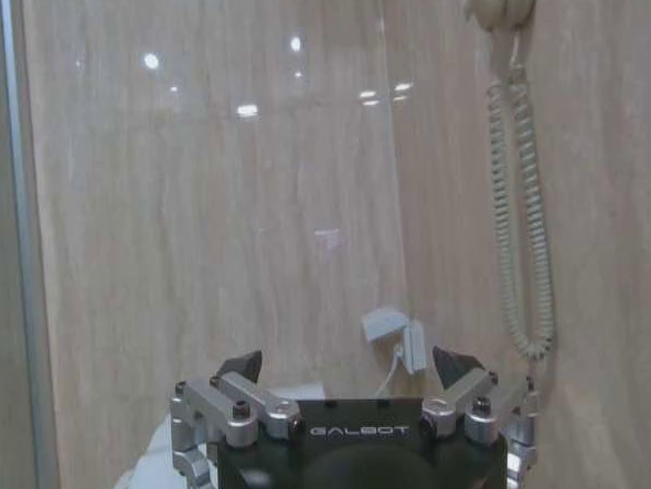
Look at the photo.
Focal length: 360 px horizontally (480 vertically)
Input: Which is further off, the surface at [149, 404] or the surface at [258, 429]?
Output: I think the surface at [149, 404].
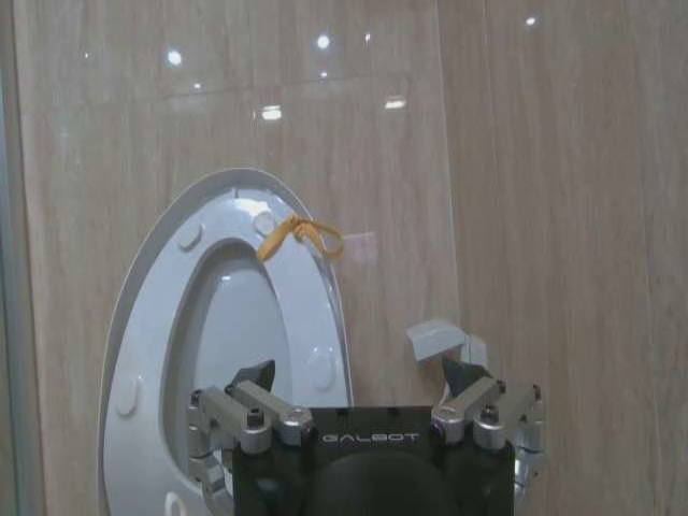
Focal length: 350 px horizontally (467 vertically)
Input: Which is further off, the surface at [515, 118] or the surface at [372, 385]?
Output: I think the surface at [372, 385].
